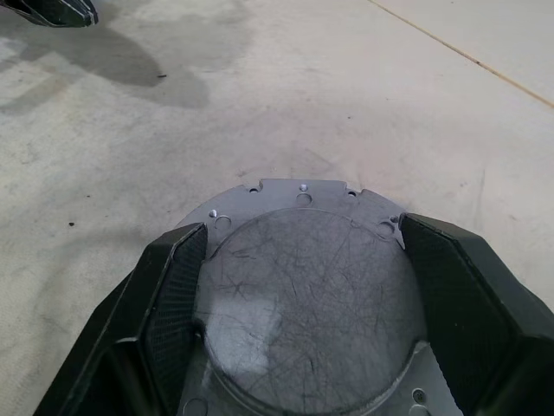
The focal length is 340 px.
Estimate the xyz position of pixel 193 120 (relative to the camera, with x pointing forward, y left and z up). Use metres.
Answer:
(0.157, 0.036, 0.040)

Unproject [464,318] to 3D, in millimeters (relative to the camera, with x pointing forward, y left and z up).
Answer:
(69, -39, -23)

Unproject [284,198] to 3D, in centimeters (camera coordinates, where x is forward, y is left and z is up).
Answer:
(10.9, -0.4, 0.3)

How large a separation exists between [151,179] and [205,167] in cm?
2.2

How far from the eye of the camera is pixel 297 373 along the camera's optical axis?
0.252 ft

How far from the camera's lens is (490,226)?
13.2 cm

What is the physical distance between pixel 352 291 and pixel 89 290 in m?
0.08

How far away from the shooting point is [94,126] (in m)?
0.15

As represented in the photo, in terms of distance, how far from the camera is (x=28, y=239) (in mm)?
116

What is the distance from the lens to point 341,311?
0.09 meters

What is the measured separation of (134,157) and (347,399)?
0.387 feet

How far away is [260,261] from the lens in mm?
94

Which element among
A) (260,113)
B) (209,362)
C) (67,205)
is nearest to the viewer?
(209,362)

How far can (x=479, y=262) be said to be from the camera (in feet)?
0.22

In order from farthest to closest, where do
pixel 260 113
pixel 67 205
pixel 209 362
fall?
1. pixel 260 113
2. pixel 67 205
3. pixel 209 362

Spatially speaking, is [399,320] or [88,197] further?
[88,197]

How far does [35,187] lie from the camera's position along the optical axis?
0.425ft

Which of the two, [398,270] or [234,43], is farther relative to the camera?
[234,43]

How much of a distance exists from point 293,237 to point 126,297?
0.05 metres

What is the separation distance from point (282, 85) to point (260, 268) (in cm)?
11.9

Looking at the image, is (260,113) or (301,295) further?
(260,113)

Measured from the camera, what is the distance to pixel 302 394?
0.07m

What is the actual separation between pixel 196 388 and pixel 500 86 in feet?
0.71
